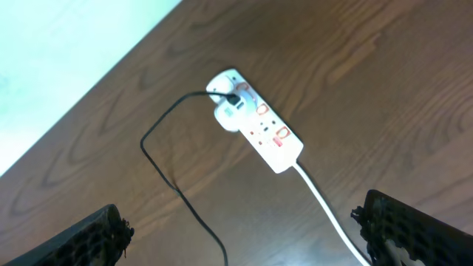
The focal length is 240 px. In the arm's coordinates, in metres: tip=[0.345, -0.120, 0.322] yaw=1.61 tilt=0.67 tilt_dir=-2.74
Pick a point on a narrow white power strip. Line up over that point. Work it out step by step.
Narrow white power strip: pixel (245, 114)
Spot straight below the gripper: (287, 188)
Gap right in the image ≈ -0.059 m
Gap up in the image ≈ 0.118 m
Image right, in the arm's axes = (cos(yaw), sin(yaw)) = (cos(1.61), sin(1.61)) = (-0.039, 0.999)
Image up, in the arm's axes = (-sin(yaw), cos(yaw)) = (-0.999, -0.039)
Move = gap right * image right + gap up * image up = -0.059 * (-0.039, 0.999) + 0.118 * (-0.999, -0.039) = (-0.116, -0.064) m
Goal = tip + move = (0.345, -0.120) + (-0.116, -0.064) = (0.229, -0.184) m
Distance to move = sqrt((-0.116)^2 + (-0.064)^2) = 0.132 m
Lined up to begin with (within 0.02 m)? 0.132 >= 0.02, so no
